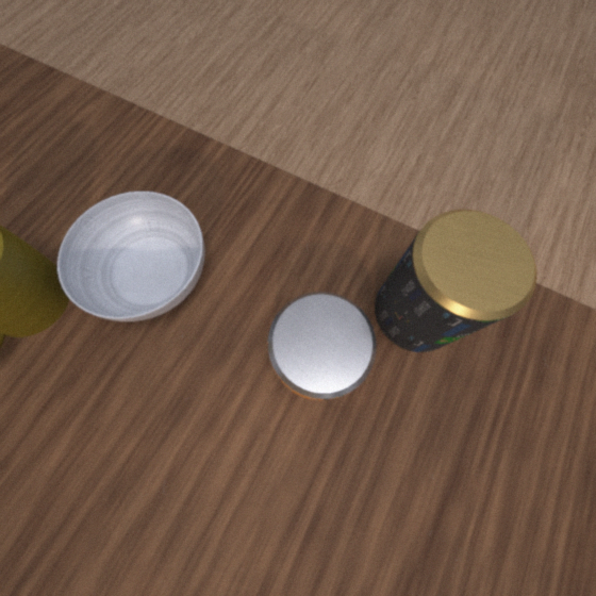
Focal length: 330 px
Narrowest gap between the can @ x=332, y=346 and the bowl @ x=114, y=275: 0.072m
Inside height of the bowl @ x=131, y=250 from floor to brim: 0.040m
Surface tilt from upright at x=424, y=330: 0°
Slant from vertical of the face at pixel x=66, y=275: 7°
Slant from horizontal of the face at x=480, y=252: 0°
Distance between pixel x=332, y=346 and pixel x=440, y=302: 0.090m
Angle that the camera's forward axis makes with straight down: 20°
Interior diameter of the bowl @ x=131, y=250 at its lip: 0.113m
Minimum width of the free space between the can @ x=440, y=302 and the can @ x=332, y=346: 0.014m
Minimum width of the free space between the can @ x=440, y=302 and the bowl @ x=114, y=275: 0.150m
